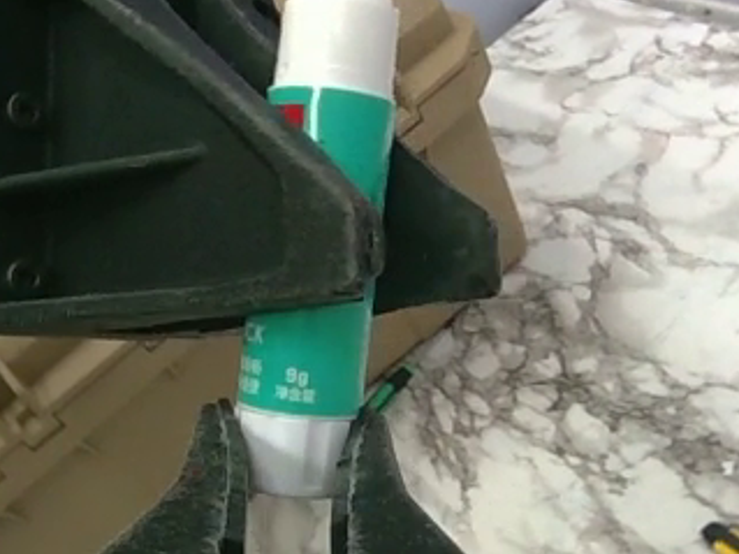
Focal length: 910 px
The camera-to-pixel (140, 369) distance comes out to 19.0 inches.
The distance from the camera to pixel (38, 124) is 6.4 inches.
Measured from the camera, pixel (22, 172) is 6.3 inches away.
